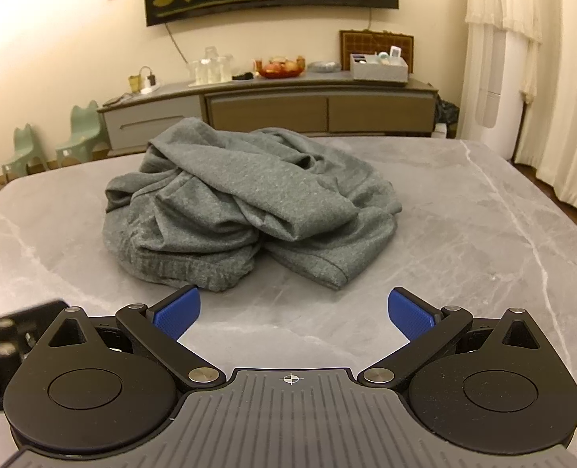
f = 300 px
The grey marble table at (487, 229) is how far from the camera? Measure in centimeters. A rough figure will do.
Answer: 28
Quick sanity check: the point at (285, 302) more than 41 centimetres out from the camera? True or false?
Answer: False.
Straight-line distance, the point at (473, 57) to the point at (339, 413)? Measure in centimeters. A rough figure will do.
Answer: 163
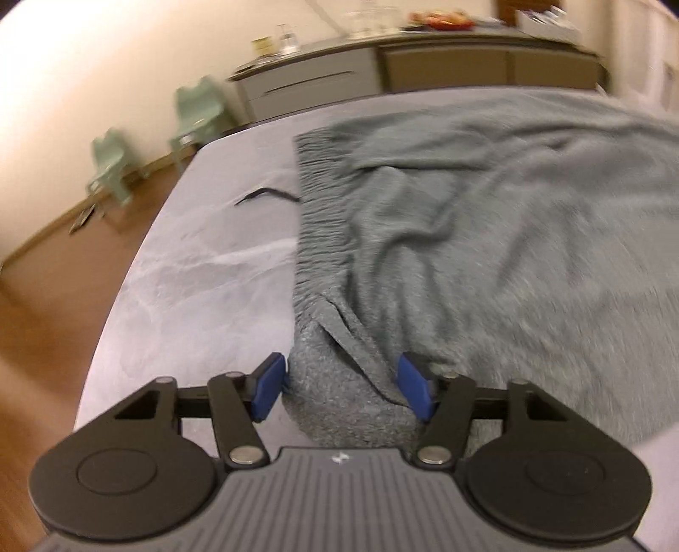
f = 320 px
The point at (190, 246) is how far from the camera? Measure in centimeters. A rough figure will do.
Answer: 30
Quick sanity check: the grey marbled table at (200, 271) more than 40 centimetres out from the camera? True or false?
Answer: False.
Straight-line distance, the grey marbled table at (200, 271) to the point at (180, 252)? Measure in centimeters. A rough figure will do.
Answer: 5
